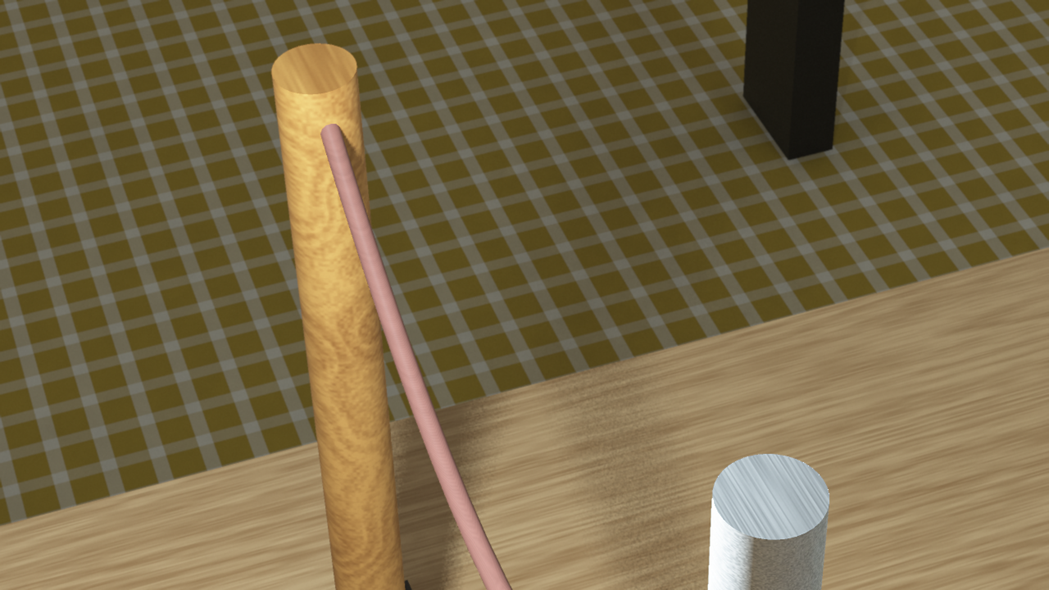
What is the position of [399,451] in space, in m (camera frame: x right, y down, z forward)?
(-0.049, 0.061, 0.890)

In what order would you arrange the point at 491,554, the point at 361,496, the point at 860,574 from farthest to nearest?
the point at 860,574, the point at 361,496, the point at 491,554

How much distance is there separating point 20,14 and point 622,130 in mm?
657

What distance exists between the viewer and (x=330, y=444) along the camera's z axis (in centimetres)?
67.7

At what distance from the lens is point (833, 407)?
90.2 centimetres

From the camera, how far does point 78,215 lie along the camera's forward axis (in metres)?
2.144

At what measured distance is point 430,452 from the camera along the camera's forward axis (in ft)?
1.869

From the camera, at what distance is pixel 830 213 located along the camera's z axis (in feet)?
6.947

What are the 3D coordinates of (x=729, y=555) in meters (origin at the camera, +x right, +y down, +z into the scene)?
(0.031, 0.039, 0.342)

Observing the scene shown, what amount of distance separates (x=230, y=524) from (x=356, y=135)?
296 millimetres

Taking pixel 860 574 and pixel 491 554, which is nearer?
pixel 491 554

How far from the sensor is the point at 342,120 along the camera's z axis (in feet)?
1.959

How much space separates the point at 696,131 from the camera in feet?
7.261

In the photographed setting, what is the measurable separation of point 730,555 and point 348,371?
0.323 meters

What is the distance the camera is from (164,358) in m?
1.996

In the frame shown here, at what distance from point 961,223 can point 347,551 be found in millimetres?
1474

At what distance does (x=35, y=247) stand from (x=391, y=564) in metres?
1.459

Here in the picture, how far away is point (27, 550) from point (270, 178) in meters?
1.337

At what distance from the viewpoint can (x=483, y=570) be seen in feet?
1.797

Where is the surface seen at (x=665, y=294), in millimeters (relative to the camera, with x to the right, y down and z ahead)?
(125, 0, 2041)

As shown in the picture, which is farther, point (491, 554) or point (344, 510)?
point (344, 510)

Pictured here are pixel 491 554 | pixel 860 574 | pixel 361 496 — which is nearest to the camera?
pixel 491 554

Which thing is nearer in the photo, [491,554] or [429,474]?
[491,554]
